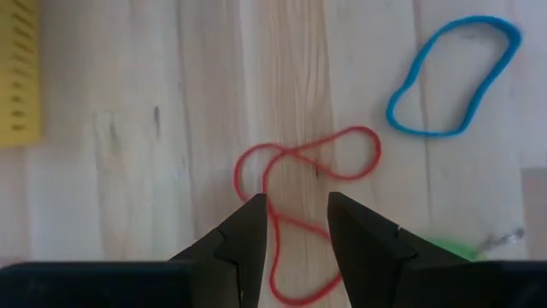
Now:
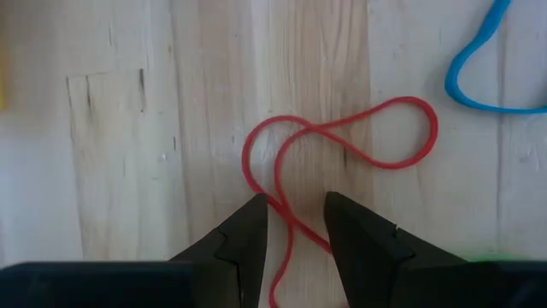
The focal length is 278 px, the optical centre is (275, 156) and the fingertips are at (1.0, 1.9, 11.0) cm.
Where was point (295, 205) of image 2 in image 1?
[280, 210]
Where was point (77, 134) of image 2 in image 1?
[101, 158]
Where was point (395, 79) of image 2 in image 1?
[350, 113]
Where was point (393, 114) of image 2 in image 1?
[350, 138]
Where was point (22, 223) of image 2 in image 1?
[50, 230]
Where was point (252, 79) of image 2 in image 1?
[245, 115]
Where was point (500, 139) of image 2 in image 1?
[427, 154]
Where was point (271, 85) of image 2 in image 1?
[259, 118]
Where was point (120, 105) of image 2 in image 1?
[139, 134]
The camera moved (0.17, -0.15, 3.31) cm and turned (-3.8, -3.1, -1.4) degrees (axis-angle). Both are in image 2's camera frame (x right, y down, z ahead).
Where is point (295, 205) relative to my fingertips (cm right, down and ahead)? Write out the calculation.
Match in image 1: (280, 210)
Lens distortion: small
Without the rotation = (280, 210) rotated by (3.8, 3.1, 1.4) degrees = (294, 191)
Shift in y = 191 − 205 = -14 px
Pixels from centre = 191 − 156 = 35 px
Depth = (focal length × move down − pixels from centre × move ahead) ÷ shift = (278 × (-0.15) − 35 × 3.31) ÷ (-14) = (-41.7 − 115.85) ÷ (-14) = -157.55 ÷ (-14) = 11.3 cm
Right of the camera = (x − centre x) × depth ÷ focal length = (295 − 275) × 11.3 ÷ 278 = 0.8 cm
Down from the camera = (y − centre y) × depth ÷ focal length = (205 − 156) × 11.3 ÷ 278 = 2.0 cm
From the fingertips = (right, down, depth) − fingertips = (0.8, 2.0, 11.3) − (1.0, 1.9, 11.0) = (-0.2, 0.1, 0.3) cm
Would the fingertips close on that exact spot? yes
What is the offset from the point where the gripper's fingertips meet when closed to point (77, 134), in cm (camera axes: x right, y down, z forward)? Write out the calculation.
Match in image 1: (101, 158)
Lens distortion: small
Without the rotation = (101, 158) rotated by (3.8, 3.1, 1.4) degrees = (121, 136)
Shift in x = 121 − 77 = 44 px
Pixels from centre = 121 − 275 = -154 px
Depth = (focal length × move right − pixels from centre × move ahead) ÷ shift = (278 × 0.17 − (-154) × 3.31) ÷ 44 = (47.26 − (-509.74)) ÷ 44 = 557 ÷ 44 = 12.7 cm
Right of the camera ≈ -9.2 cm
Down from the camera ≈ -1.0 cm
From the fingertips = (right, down, depth) − fingertips = (-9.2, -1.0, 12.7) − (1.0, 1.9, 11.0) = (-10.2, -2.9, 1.7) cm
Would the fingertips close on that exact spot? no
